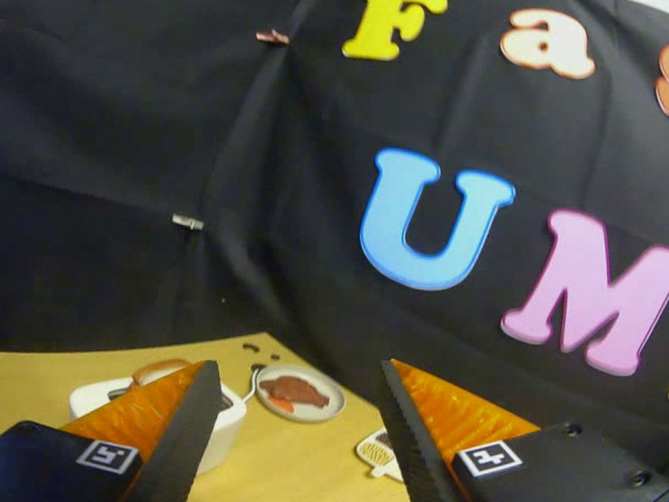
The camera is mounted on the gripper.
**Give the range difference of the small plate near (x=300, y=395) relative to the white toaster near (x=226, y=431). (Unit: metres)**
It's 0.319 metres deeper.

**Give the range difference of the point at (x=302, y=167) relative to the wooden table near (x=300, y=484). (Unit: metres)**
It's 0.501 metres deeper.

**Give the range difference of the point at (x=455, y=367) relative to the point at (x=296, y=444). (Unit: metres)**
It's 0.155 metres deeper.

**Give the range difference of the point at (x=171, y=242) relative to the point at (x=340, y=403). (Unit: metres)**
It's 0.293 metres deeper.

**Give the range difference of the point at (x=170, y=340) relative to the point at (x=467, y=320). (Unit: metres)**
It's 0.398 metres deeper.

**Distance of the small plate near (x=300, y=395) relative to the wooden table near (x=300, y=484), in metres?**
Just about 0.262 metres.

